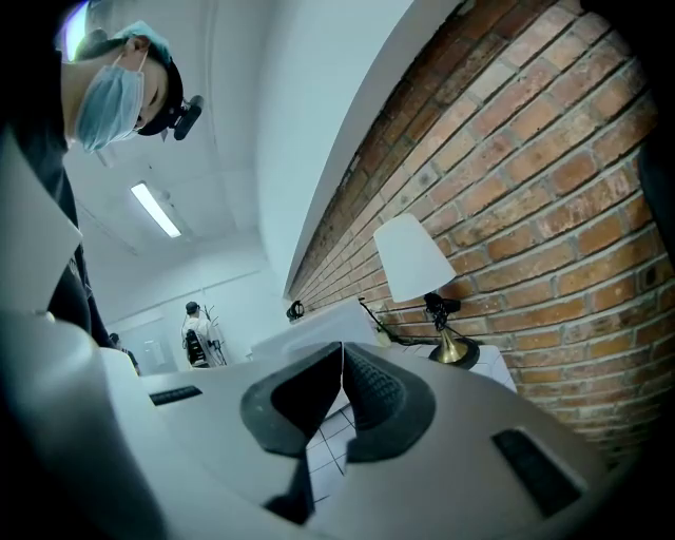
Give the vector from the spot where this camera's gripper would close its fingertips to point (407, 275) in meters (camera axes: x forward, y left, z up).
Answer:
(0.205, -0.144, 0.032)

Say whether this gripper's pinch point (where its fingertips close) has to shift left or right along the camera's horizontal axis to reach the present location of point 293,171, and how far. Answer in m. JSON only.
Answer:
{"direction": "left", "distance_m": 0.229}

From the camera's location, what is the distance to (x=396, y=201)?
1.510 feet

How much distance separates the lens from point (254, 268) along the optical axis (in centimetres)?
294.5

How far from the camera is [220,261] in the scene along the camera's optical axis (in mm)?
2730

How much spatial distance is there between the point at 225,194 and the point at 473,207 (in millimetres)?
2877

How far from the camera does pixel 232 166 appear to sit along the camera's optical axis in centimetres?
166.6

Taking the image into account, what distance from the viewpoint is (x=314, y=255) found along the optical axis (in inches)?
46.68

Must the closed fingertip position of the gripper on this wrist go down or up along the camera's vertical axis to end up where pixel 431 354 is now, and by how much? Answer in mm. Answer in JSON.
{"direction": "down", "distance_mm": 189}

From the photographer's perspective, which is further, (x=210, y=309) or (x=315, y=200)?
(x=210, y=309)

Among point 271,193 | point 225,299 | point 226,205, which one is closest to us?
point 271,193

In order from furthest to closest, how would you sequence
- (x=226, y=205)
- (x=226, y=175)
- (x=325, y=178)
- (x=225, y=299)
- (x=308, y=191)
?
(x=225, y=299) > (x=226, y=205) > (x=226, y=175) > (x=308, y=191) > (x=325, y=178)

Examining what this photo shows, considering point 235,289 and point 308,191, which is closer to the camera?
point 308,191

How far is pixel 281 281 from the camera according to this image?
2303mm

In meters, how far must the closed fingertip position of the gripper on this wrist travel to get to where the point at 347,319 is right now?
0.316

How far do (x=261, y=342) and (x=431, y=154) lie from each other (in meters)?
0.608

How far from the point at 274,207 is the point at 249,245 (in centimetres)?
220.2

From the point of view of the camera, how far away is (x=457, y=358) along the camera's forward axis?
29.4 centimetres

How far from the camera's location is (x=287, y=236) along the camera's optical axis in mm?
1168

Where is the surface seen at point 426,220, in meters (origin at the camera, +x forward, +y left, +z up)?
(0.396, -0.234, 0.121)

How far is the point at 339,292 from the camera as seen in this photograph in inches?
39.73

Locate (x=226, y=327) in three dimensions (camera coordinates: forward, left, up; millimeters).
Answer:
(2393, 2048, -1114)

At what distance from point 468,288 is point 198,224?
3561 mm

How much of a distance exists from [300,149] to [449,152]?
578mm

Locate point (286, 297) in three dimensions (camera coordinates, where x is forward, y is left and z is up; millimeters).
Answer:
(2976, 1056, -635)

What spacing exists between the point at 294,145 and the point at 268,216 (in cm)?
123.0

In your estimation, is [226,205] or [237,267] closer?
[226,205]
